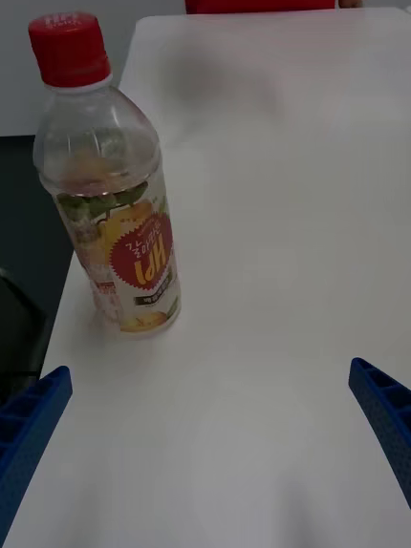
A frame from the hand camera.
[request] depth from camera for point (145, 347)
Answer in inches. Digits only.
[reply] 11.1
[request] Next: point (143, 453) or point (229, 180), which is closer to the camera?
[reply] point (143, 453)
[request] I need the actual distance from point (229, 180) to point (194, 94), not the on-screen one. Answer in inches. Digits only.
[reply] 8.8
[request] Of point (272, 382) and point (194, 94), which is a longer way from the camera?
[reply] point (194, 94)
